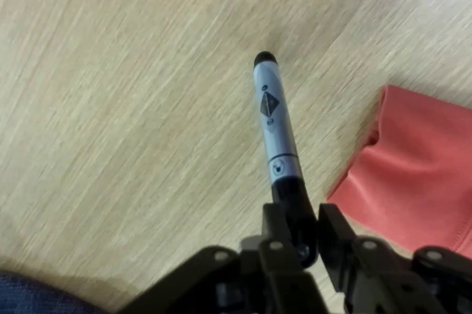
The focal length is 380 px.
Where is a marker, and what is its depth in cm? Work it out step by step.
Position in the image: (287, 184)
Opposite edges: (267, 163), (297, 156)
Apparent span = √((297 - 267)² + (163 - 156)²) = 31 px
Physical span ≈ 1.6 cm
Distance = focal length × physical span / apparent span = 380 × 1.6 / 31 = 19.6 cm
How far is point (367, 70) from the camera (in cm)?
23.3
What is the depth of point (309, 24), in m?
0.232
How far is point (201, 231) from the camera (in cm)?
28.9
